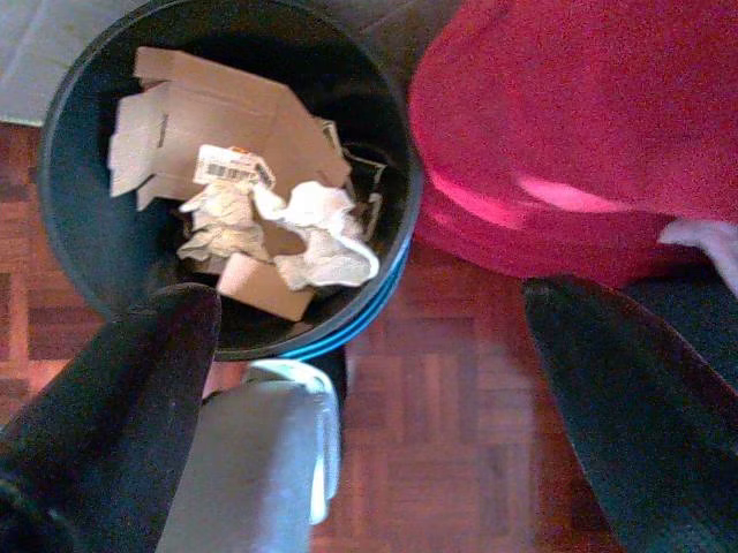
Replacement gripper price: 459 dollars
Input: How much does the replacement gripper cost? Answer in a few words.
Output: 459 dollars
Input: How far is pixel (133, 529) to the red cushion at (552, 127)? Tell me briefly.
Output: The Euclidean distance from pixel (133, 529) to the red cushion at (552, 127) measures 18.8 cm.
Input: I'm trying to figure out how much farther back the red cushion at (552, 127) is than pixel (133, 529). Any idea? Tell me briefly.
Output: From the camera, the red cushion at (552, 127) is more distant than pixel (133, 529) by 12.3 cm.
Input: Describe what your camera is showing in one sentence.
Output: I'm looking down at a dark round bin holding flattened cardboard and crumpled paper, standing on a wooden parquet floor next to something covered in red fabric, with my two dark gripper fingers at the lower edges.
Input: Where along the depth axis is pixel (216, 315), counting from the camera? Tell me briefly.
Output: Looking through the camera, pixel (216, 315) is about 9.9 cm away.
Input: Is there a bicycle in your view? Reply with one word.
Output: No
